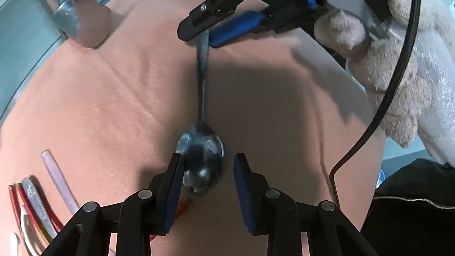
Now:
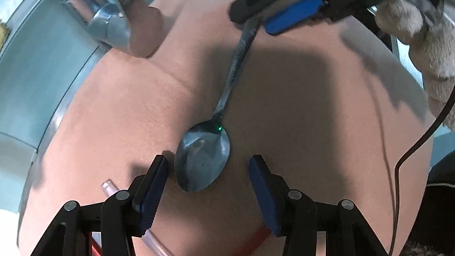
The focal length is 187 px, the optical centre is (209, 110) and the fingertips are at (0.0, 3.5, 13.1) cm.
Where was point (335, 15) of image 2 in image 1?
[280, 28]
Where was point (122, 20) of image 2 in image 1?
[76, 14]
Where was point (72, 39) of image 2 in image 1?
[41, 24]
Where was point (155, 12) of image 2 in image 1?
[105, 10]
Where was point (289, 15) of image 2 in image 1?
[231, 29]
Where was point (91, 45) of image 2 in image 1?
[55, 32]
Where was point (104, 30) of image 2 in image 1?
[63, 20]
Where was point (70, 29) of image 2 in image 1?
[41, 15]
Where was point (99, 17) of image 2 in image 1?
[62, 9]
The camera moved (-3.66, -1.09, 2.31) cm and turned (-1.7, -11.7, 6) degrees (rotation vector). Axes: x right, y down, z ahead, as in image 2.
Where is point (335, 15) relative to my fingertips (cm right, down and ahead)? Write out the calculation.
Same point in image 1: (280, 28)
Lens distortion: too large to triangulate
Depth by eye ≈ 14.2 cm
Right of the camera ≈ 13.0 cm
Down from the camera ≈ -9.7 cm
Offset = (right, down, depth) − fingertips = (13.0, -9.7, 14.2) − (0.0, 3.5, 13.1) = (13.0, -13.2, 1.1) cm
Between the fingers? no
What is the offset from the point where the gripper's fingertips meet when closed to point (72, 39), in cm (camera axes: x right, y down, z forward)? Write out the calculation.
Same point in image 1: (41, 24)
Lens distortion: too large to triangulate
Depth by eye ≈ 18.4 cm
Right of the camera ≈ -18.2 cm
Down from the camera ≈ -9.4 cm
Offset = (right, down, depth) − fingertips = (-18.2, -9.4, 18.4) − (0.0, 3.5, 13.1) = (-18.2, -12.9, 5.3) cm
Between the fingers? no
